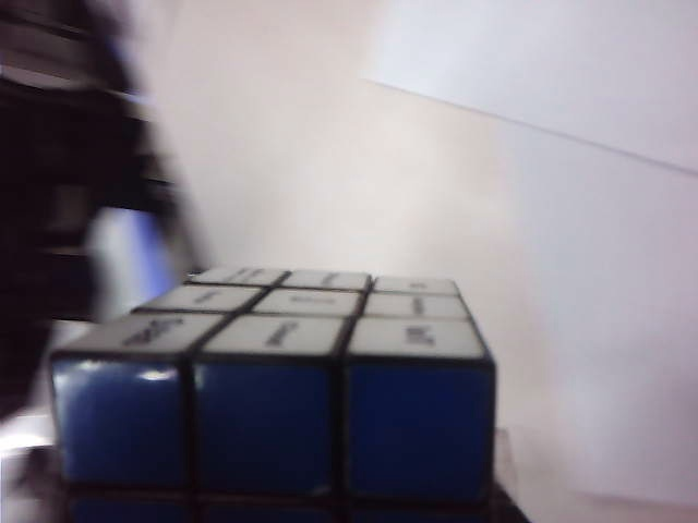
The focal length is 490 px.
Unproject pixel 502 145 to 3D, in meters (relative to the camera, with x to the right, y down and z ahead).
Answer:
(0.050, -0.039, 0.169)

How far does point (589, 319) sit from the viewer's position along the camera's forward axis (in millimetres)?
148

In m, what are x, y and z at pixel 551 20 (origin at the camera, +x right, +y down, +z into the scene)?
(0.061, -0.074, 0.155)

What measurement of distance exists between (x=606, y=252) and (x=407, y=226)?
0.079m

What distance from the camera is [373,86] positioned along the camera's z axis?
0.217 meters

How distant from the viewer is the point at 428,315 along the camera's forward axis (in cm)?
9.1

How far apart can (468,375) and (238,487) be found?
3.7 centimetres

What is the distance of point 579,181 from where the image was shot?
0.489 feet

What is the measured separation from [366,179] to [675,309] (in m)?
0.130

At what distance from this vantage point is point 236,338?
0.076 metres

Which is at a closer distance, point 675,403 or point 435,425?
point 435,425

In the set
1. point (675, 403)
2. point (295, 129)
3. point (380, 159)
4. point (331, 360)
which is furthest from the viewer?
point (295, 129)

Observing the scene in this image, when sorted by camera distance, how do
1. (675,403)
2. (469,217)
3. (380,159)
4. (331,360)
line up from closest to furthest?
(331,360), (675,403), (469,217), (380,159)

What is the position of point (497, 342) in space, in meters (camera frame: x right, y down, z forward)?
(0.049, 0.029, 0.171)

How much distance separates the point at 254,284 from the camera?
4.51 inches

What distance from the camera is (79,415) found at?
2.77 inches

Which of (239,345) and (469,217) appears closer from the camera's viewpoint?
(239,345)

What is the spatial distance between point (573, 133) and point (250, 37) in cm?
21.6

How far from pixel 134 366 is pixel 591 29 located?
150 millimetres

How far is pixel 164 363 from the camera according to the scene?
2.74 inches

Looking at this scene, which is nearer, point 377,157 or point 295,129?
point 377,157

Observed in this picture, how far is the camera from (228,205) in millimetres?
327

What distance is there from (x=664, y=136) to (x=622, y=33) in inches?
1.28
